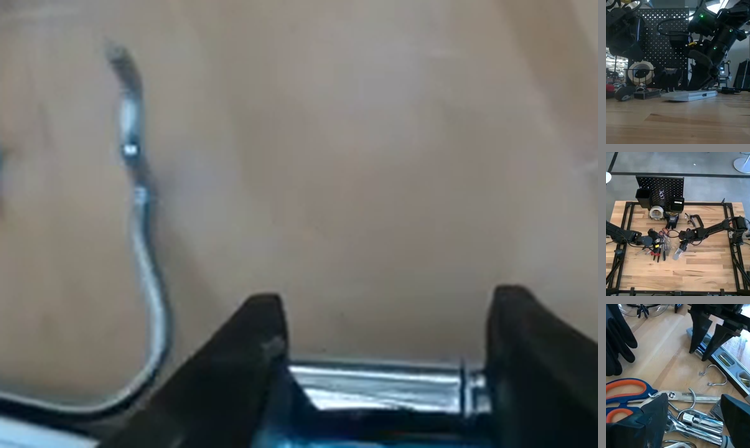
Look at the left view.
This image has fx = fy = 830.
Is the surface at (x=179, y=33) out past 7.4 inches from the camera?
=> no
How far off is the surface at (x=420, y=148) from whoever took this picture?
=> 4.6 inches or so.
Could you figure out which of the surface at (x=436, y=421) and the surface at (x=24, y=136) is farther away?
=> The surface at (x=24, y=136) lies farther out.
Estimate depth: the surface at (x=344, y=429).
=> 4.0 inches.
